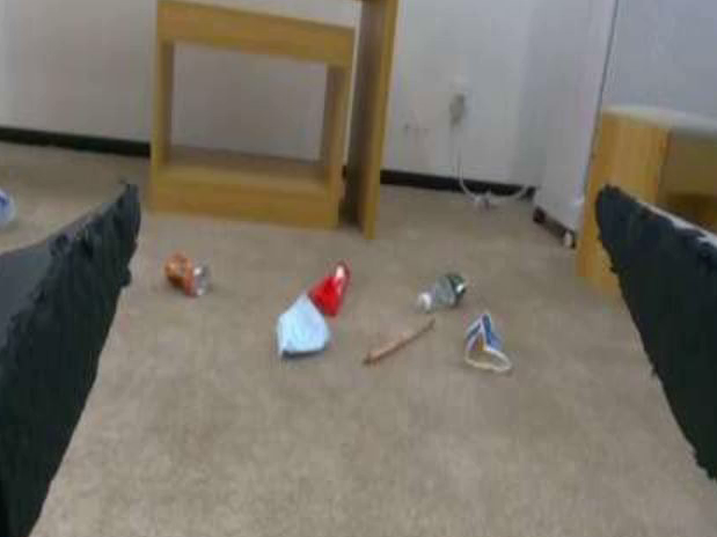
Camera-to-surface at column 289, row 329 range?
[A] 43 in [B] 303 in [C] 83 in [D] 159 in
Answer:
A
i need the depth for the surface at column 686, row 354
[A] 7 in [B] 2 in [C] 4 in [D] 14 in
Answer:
C
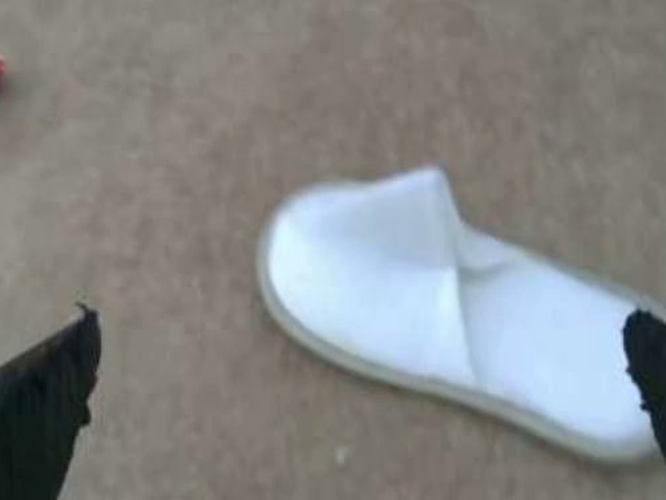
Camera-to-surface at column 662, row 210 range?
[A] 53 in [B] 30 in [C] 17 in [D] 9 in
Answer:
C
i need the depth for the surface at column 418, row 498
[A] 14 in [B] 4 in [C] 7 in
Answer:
A
